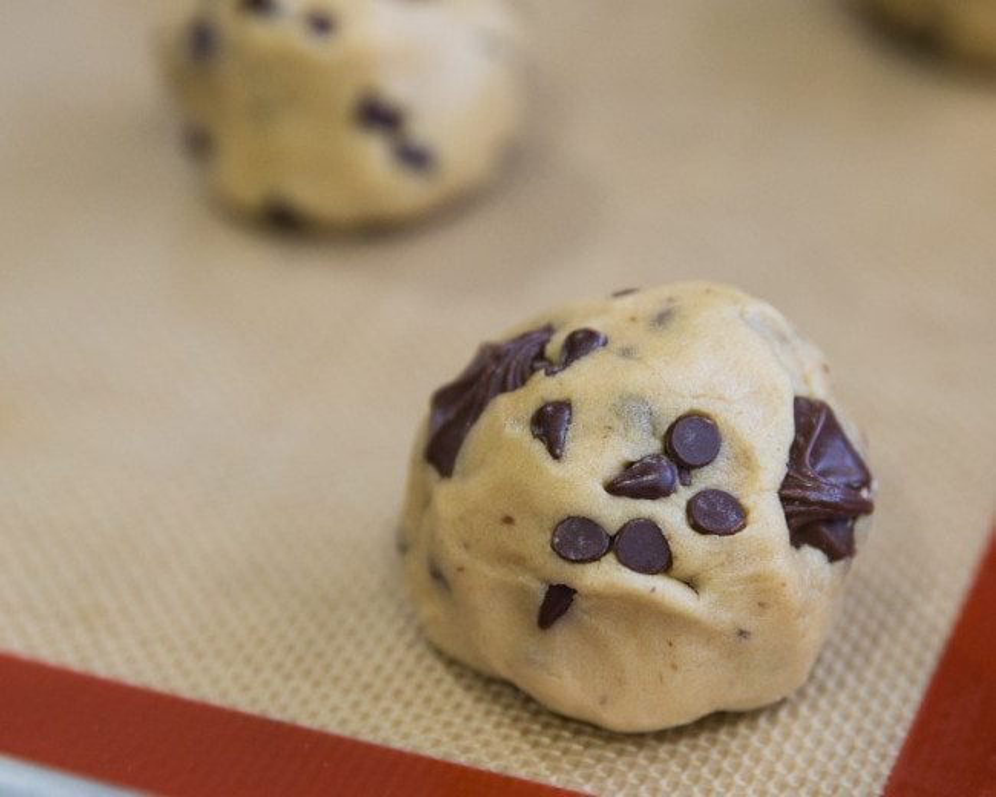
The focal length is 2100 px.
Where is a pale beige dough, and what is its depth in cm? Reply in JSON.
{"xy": [616, 609], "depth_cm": 21.7}
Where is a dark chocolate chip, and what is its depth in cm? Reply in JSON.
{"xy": [823, 483], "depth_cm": 22.1}
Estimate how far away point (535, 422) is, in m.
0.221
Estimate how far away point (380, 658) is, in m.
0.243
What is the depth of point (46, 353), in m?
0.294
